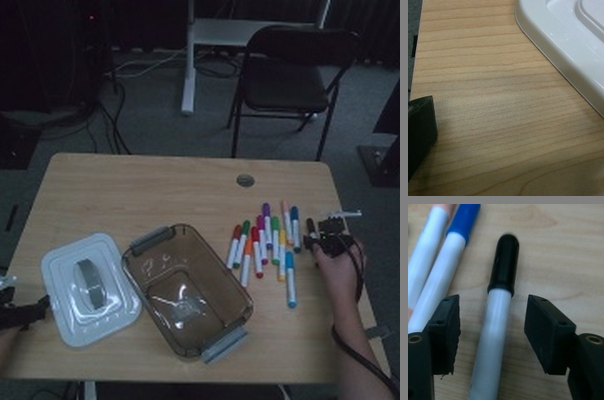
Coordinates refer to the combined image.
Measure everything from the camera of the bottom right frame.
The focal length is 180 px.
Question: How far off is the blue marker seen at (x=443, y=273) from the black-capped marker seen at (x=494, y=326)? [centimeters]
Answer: 4.7cm

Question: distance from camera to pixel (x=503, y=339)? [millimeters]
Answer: 102mm

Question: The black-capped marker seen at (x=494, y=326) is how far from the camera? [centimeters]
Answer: 10.1cm

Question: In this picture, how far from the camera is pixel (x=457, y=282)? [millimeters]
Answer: 122mm

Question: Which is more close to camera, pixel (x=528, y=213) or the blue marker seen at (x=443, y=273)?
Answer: The blue marker seen at (x=443, y=273)

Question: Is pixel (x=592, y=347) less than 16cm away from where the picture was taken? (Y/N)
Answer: Y

